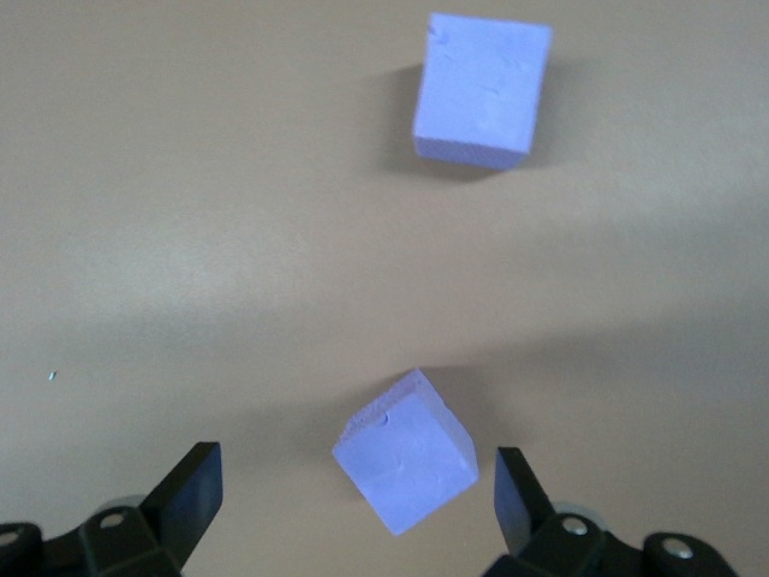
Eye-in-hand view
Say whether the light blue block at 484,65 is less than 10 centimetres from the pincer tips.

nope

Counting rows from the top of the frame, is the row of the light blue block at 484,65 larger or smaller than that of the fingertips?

smaller

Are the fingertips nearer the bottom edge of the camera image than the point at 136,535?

nope

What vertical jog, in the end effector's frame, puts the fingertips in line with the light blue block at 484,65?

16.9 centimetres up

